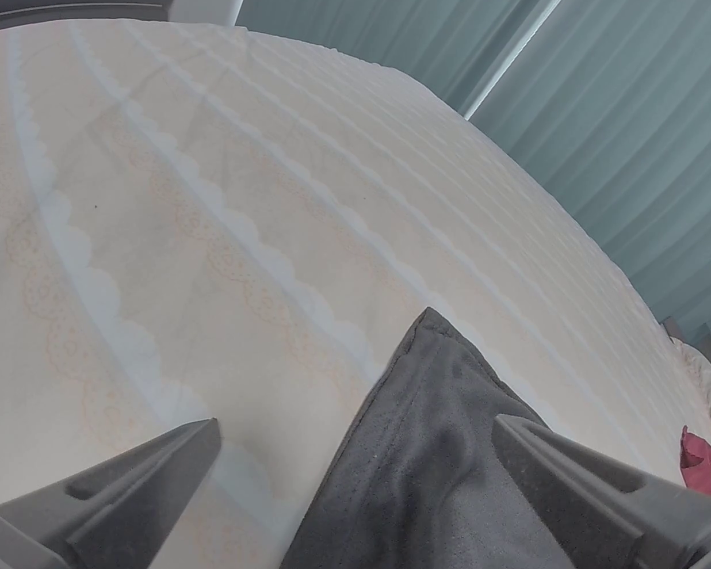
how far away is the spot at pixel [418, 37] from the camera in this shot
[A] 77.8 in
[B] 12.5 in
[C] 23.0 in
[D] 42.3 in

[D]

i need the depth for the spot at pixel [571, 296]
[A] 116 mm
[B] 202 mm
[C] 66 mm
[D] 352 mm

[D]

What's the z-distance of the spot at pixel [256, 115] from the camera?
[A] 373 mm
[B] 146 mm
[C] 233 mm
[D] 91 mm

[C]

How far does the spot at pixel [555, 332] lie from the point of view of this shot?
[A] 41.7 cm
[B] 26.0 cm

[B]

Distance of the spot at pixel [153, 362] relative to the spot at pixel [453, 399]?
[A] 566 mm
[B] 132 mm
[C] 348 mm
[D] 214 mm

[B]

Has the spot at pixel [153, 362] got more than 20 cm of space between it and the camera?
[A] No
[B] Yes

[A]

